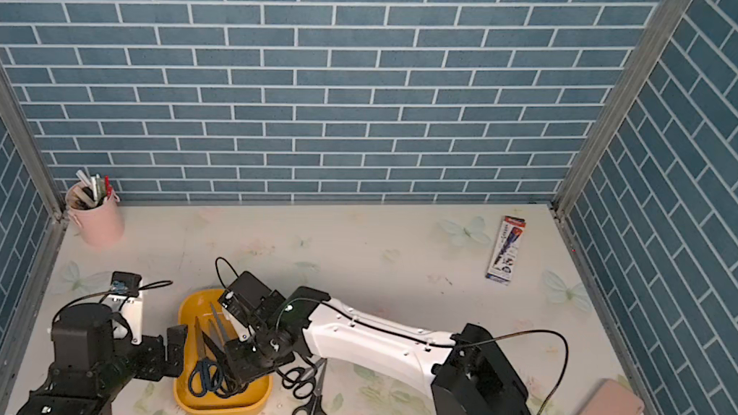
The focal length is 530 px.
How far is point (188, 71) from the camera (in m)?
1.007
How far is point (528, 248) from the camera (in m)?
1.166
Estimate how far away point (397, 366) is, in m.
0.576
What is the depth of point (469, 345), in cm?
55.6
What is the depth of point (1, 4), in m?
0.911
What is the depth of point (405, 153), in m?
1.164
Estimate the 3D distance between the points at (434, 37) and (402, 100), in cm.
13.6
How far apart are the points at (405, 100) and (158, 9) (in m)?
0.492
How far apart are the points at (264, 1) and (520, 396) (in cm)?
73.3
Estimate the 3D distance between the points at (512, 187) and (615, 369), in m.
0.458
